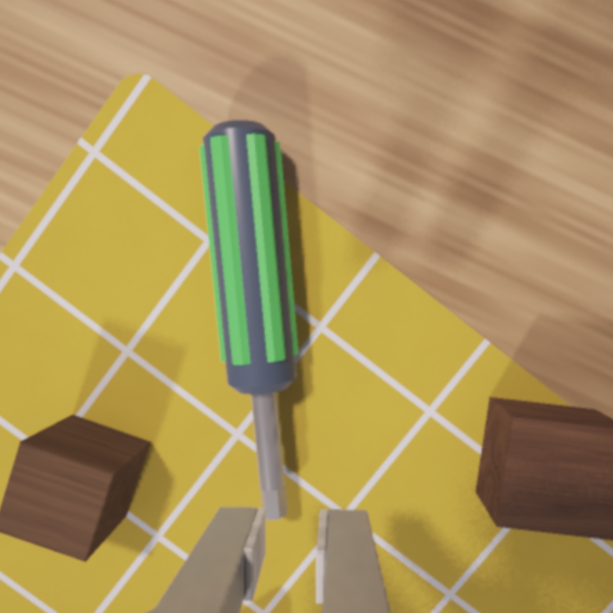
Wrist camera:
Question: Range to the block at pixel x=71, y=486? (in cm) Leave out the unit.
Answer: 14.4

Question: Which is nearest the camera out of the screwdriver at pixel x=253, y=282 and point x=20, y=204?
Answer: screwdriver at pixel x=253, y=282

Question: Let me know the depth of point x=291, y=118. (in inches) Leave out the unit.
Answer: 6.3

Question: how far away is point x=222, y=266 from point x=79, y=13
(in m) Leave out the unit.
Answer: 0.096

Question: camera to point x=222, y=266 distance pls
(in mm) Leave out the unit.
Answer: 145

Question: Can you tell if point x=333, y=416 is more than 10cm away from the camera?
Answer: yes

